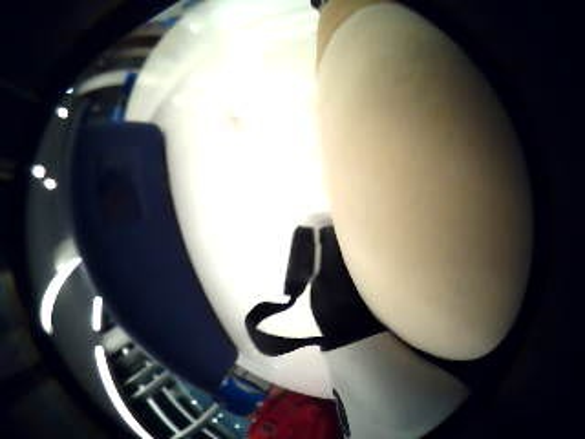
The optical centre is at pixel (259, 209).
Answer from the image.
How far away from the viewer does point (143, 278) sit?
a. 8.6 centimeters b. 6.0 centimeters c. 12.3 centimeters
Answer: a. 8.6 centimeters
